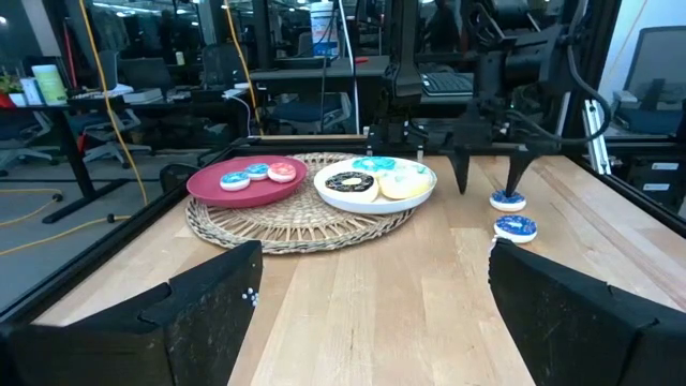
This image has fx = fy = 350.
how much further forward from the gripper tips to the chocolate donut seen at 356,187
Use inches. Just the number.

15.4

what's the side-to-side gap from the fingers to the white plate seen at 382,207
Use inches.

right 1.5

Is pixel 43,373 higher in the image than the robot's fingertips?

no

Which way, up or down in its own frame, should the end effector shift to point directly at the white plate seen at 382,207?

down

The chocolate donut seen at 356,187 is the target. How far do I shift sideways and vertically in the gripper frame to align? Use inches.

right 0.1 / down 4.2

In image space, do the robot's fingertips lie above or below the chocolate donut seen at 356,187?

below

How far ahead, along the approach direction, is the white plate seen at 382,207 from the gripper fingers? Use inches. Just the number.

13.9

